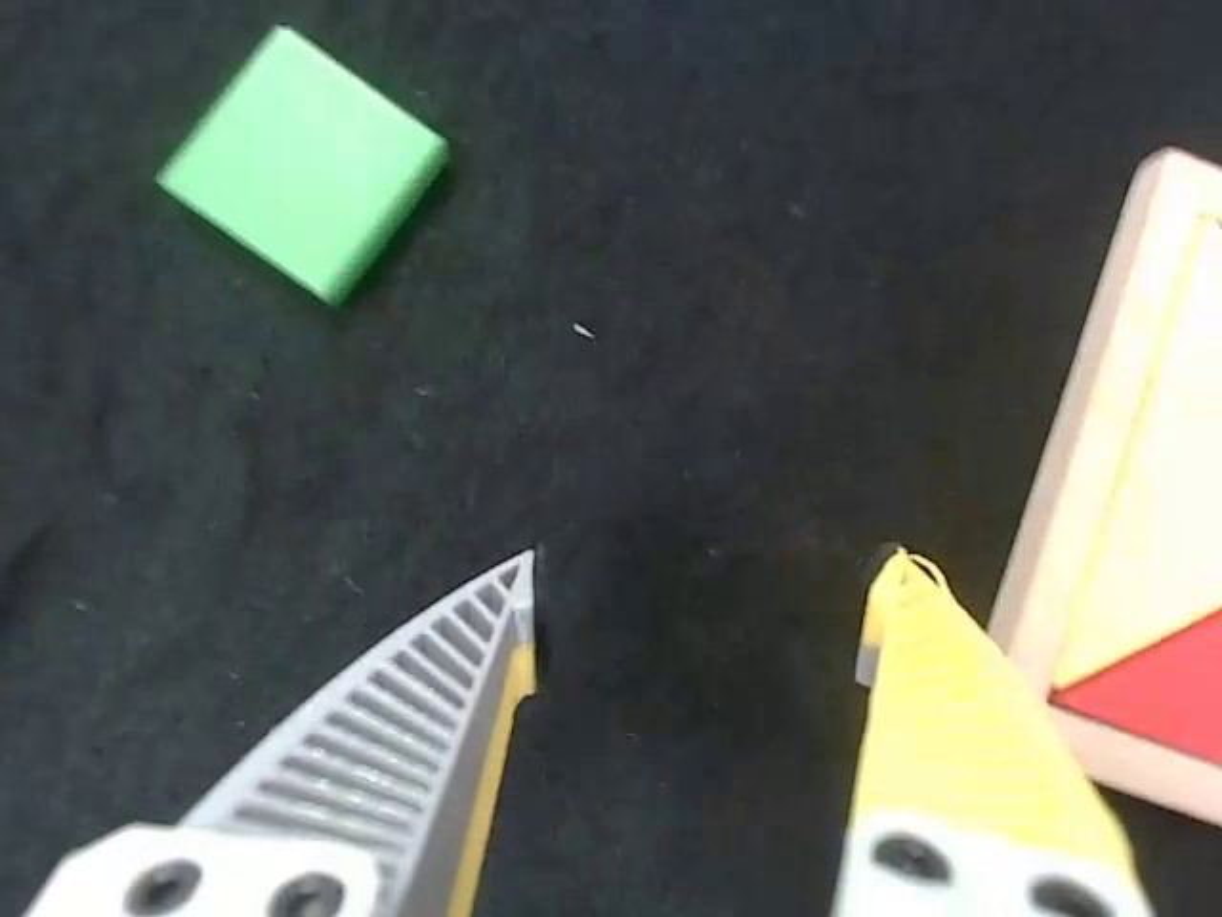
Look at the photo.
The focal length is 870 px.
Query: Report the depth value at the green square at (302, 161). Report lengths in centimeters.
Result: 15.5 cm
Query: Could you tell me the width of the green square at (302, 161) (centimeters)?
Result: 3.8 cm
